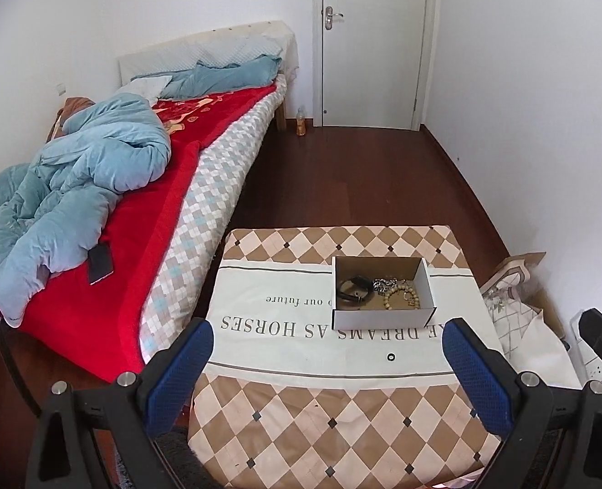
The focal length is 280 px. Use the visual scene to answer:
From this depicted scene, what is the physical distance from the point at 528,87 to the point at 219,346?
56.39 inches

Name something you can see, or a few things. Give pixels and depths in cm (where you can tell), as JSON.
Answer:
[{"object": "small bottle", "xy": [300, 123], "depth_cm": 210.4}, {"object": "small white cardboard box", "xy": [383, 318], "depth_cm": 45.7}, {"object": "small dark ring", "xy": [390, 356]}, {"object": "wooden bead bracelet", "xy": [400, 297]}, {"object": "closed white door", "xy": [374, 29], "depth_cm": 161.3}, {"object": "black bracelet", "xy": [354, 289]}]

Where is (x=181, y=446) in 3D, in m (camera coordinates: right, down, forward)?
(-0.202, 0.325, 0.334)

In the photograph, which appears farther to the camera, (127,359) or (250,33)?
(250,33)

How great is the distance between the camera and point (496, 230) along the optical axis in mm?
1176

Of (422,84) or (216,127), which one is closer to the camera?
(216,127)

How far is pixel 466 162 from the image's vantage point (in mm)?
1457

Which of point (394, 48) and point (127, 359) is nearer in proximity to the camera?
point (127, 359)

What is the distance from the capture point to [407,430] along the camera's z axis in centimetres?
35.1

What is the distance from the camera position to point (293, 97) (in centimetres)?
209.3

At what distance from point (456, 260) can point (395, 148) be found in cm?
160.5

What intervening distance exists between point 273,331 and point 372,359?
0.185 m

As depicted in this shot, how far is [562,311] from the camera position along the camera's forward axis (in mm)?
661

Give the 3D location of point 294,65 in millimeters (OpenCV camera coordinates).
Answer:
(-77, -1398, 1875)

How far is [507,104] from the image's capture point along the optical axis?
94.6 centimetres

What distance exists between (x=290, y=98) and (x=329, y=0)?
90.7 centimetres

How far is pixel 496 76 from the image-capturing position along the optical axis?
97.4 centimetres

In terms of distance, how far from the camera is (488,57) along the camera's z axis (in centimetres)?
99.2
